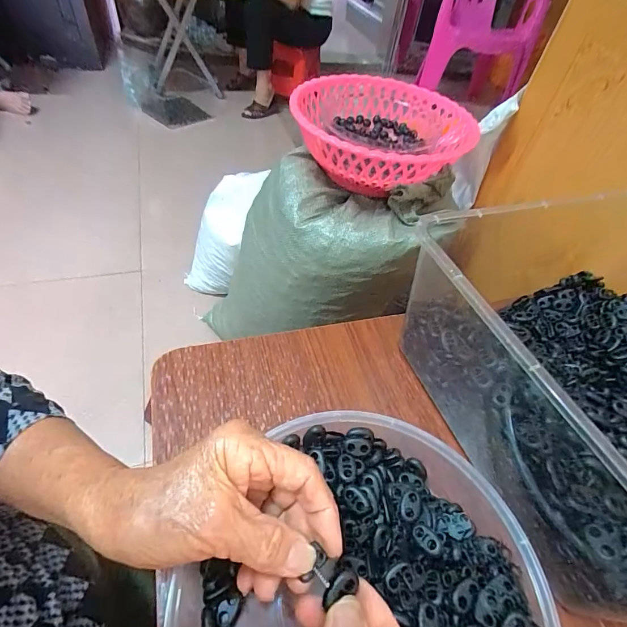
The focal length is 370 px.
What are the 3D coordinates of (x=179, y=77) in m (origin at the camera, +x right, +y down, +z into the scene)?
(-0.681, -1.202, 1.902)

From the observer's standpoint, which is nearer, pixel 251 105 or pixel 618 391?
pixel 618 391

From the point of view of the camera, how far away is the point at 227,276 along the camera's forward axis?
1.028m

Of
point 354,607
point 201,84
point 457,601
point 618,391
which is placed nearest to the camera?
point 354,607

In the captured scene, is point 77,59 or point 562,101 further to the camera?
point 77,59

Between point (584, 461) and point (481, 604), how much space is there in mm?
113

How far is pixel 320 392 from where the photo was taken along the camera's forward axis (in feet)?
1.158

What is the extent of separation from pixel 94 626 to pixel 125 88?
7.057 feet

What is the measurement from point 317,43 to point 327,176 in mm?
2249

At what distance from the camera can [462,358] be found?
0.299 metres

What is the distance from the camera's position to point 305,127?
55.1cm

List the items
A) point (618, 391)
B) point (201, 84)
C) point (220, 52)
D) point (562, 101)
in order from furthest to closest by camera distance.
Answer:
point (220, 52) > point (201, 84) > point (562, 101) > point (618, 391)

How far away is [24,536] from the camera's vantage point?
0.906ft

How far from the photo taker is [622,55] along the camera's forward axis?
44.7cm

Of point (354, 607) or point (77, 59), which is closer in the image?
point (354, 607)

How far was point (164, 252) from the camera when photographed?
60.40 inches

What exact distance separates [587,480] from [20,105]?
2.269 m

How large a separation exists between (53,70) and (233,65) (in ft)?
2.944

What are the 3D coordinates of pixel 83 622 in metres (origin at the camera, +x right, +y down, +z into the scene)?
(-0.162, 0.217, 0.262)

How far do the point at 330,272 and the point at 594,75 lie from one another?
0.431 meters

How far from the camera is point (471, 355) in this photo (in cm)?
30.0

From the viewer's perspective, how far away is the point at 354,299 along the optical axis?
2.174 ft

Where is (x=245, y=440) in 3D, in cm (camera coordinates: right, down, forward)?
(-3.5, 6.5, 19.0)
